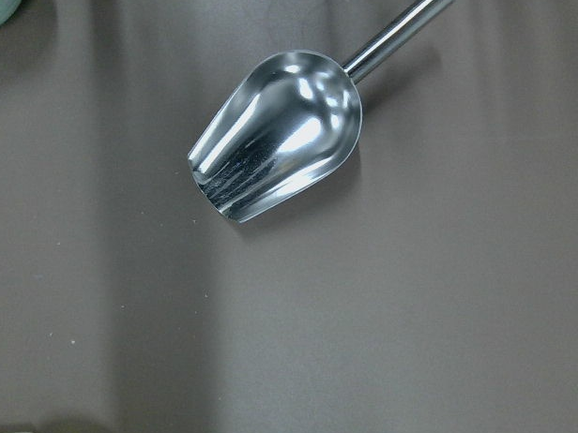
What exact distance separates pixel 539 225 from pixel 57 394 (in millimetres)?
423

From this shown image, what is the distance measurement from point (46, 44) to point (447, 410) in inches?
17.71

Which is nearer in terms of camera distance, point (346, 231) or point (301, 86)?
point (301, 86)

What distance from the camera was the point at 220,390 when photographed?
1.185 ft

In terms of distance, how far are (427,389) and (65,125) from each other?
1.218 ft

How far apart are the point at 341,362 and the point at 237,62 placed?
263mm

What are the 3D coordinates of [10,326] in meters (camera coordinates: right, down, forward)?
(-0.232, 0.092, 0.363)

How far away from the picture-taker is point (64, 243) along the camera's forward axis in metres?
0.362

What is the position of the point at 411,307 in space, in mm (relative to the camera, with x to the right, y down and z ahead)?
(101, 76, 358)

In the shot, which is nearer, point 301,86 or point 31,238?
point 301,86

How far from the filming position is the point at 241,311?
0.360 m

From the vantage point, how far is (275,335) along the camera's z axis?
36.0 centimetres

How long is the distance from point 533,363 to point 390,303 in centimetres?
12.8

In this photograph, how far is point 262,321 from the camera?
36.0cm

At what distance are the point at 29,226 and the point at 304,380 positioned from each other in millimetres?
261

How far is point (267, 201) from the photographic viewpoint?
0.338 meters

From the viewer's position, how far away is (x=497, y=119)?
355 mm

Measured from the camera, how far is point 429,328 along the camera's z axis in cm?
35.8

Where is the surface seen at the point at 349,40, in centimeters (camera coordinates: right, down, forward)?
(5.0, -14.6, 35.7)

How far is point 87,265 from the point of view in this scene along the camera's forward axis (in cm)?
36.2
